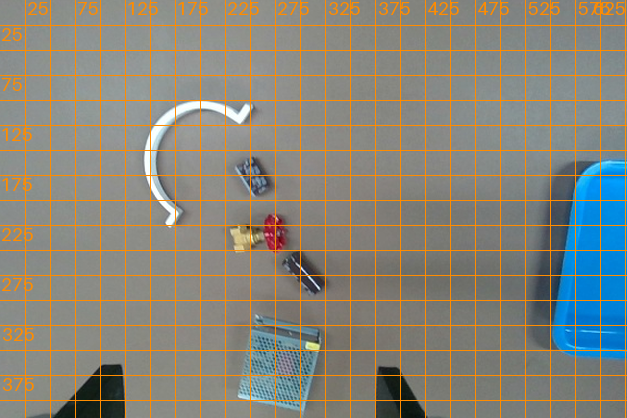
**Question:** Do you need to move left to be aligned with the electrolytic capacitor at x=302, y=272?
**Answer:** no

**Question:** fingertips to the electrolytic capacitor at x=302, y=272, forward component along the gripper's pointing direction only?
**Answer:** 42.7 centimeters

